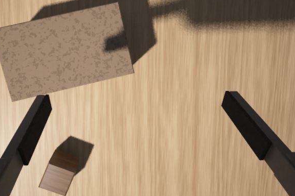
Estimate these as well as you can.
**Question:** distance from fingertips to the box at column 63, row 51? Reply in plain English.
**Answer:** My estimate: 8.7 centimetres.

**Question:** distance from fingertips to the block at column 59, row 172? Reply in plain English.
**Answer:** My estimate: 14.0 centimetres.

